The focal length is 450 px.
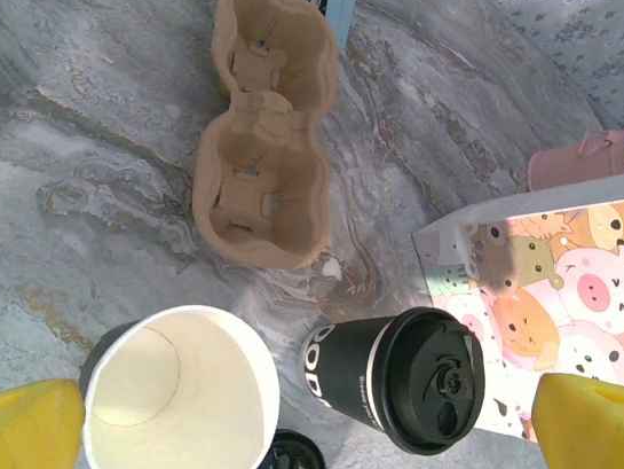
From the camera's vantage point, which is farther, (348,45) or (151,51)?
(348,45)

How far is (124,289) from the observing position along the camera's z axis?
286 millimetres

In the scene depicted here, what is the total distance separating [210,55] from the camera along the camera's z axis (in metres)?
0.344

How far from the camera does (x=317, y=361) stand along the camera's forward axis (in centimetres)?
32.5

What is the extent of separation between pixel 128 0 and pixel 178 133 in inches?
3.92

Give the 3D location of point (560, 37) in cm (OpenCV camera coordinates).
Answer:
(36.9, -29.3, 67.1)

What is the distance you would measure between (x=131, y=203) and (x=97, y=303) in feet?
0.222

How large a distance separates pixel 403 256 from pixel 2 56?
35.1 centimetres

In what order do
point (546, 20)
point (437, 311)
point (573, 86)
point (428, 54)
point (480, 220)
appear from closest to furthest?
1. point (437, 311)
2. point (480, 220)
3. point (428, 54)
4. point (546, 20)
5. point (573, 86)

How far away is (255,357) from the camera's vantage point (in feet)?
0.715

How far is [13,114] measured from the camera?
0.262 metres

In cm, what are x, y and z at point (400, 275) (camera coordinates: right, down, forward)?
(8.4, 3.9, 43.2)

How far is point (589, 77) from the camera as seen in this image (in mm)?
741

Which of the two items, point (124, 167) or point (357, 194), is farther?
point (357, 194)

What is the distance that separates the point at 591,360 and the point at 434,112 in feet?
0.950

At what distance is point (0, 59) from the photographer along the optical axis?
0.857ft

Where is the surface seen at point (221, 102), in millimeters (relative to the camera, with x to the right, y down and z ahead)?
(-70, -102, 345)

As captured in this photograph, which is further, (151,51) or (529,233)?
(529,233)

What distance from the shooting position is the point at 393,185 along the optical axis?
0.443 metres

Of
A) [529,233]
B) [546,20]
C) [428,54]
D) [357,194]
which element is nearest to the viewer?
[529,233]

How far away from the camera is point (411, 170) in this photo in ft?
1.513

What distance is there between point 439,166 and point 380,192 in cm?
9.7

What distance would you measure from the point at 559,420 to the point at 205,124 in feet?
0.994
